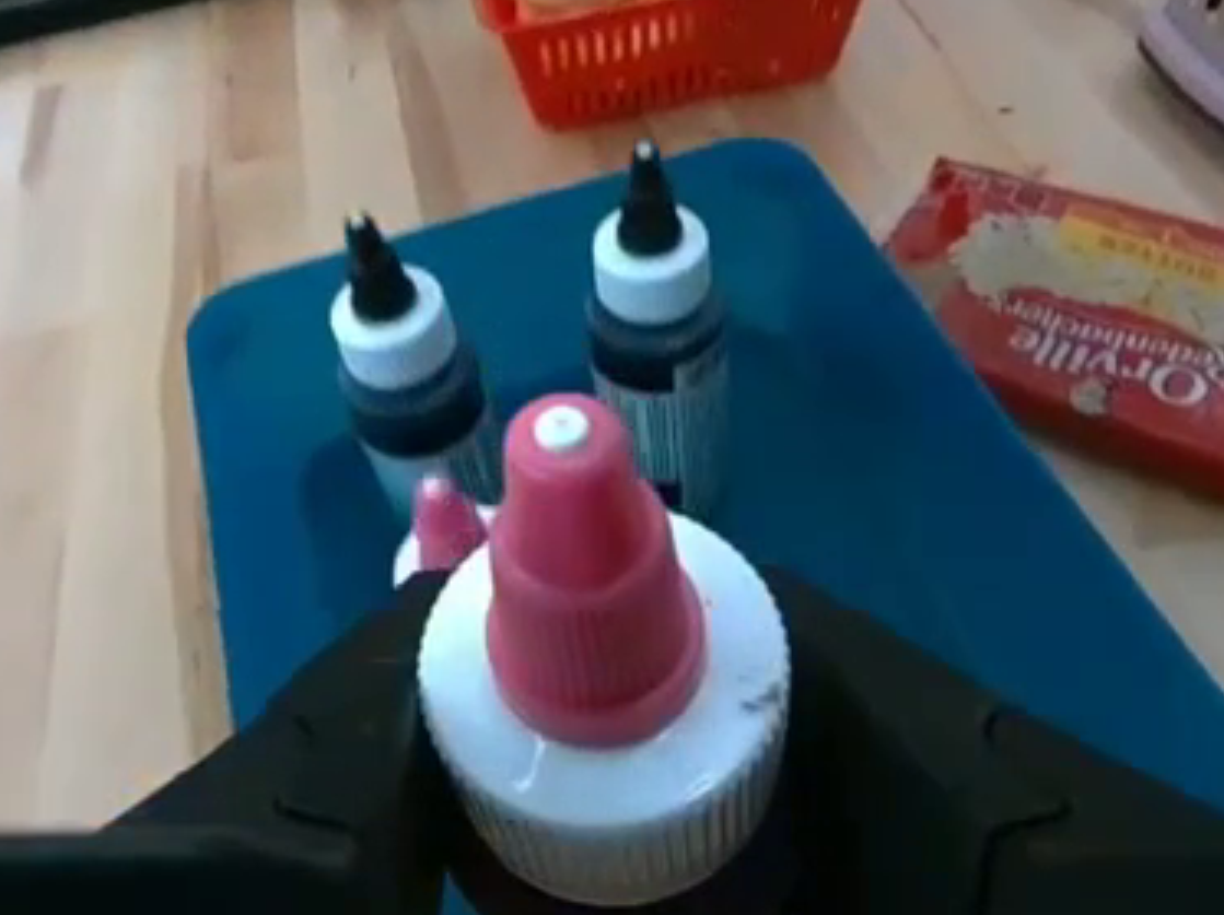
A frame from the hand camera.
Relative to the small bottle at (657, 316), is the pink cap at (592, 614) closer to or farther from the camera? closer
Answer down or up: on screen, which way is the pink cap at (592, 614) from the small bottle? down
